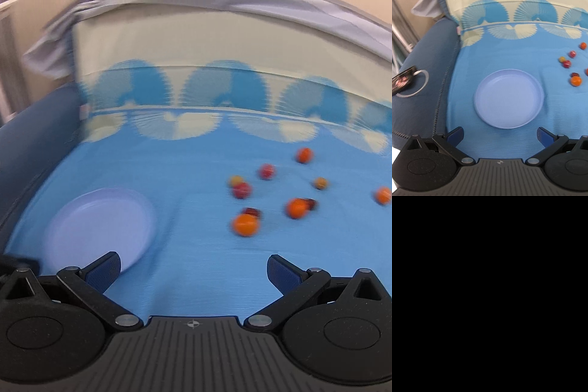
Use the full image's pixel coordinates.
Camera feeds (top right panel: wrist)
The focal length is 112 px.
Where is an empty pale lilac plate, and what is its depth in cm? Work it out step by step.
Position in the image: (509, 98)
Edges: (473, 99), (543, 99)
Size in pixels = 543 − 473 = 70 px
Real size ≈ 19.9 cm
Distance from the camera = focal length × real size / size in pixels = 112 × 19.9 / 70 = 31.8 cm
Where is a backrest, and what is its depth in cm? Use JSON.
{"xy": [519, 21], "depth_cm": 50.3}
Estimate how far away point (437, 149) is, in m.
0.081
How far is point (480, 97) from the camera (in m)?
0.332
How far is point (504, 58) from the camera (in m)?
0.422
